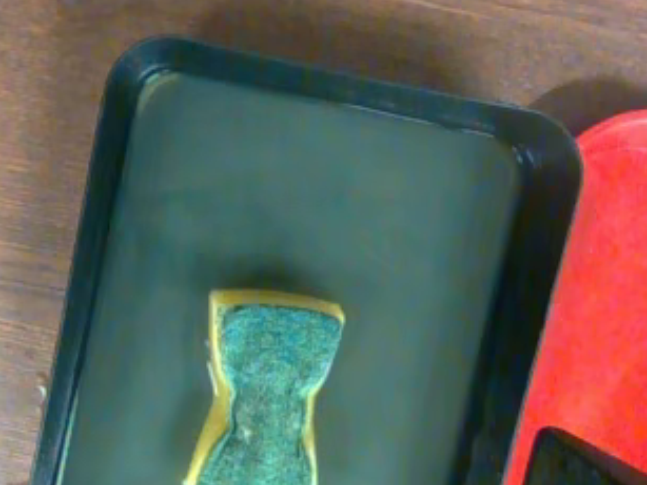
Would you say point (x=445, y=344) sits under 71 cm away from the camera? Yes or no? Yes
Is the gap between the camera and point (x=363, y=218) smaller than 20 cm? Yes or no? No
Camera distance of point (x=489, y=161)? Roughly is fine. Roughly 32 cm
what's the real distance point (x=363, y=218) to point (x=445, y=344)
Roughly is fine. Roughly 7 cm
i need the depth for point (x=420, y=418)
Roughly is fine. Roughly 32 cm
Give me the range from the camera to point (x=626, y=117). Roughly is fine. Roughly 32 cm
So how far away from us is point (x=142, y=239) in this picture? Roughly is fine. Roughly 30 cm
